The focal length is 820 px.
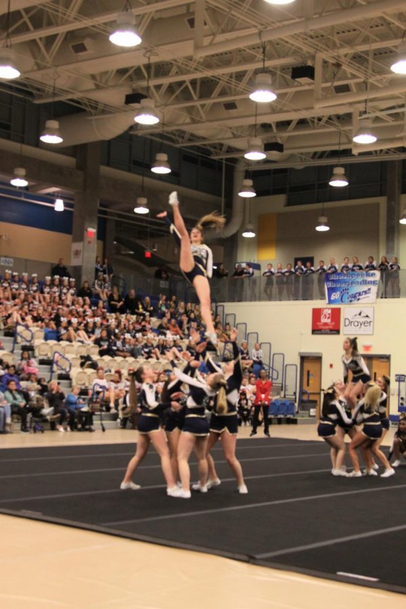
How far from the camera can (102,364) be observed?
1043 inches

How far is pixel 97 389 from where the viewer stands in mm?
24109

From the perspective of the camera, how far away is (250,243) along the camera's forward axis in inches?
1656

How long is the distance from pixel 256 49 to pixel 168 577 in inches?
835

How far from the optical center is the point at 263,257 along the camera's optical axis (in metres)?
41.8

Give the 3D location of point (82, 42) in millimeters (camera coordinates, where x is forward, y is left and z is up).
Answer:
(24203, 3581, 7754)

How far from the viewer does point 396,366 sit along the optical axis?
1286 inches

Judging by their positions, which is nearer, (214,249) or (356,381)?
(356,381)

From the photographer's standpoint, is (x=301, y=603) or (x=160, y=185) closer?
(x=301, y=603)

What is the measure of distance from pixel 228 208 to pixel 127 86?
1448 centimetres

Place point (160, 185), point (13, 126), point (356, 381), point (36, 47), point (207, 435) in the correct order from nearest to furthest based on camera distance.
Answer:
point (207, 435) → point (356, 381) → point (36, 47) → point (13, 126) → point (160, 185)

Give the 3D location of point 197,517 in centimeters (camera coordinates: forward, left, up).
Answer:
(930, 7, -242)

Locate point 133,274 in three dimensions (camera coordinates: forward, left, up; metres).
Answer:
(42.75, 3.63, 1.58)

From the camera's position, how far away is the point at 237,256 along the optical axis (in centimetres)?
4138

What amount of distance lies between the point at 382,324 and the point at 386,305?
0.78 meters

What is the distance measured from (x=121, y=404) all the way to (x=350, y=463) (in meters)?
9.50

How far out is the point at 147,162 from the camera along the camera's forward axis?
126 feet

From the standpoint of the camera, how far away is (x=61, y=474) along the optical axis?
12977 mm

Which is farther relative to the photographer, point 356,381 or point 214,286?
point 214,286

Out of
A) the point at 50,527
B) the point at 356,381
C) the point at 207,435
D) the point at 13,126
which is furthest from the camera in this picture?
the point at 13,126

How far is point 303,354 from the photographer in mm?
35406

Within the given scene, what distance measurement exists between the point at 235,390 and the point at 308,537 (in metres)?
3.58

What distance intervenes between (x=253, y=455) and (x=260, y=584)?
11.5 meters
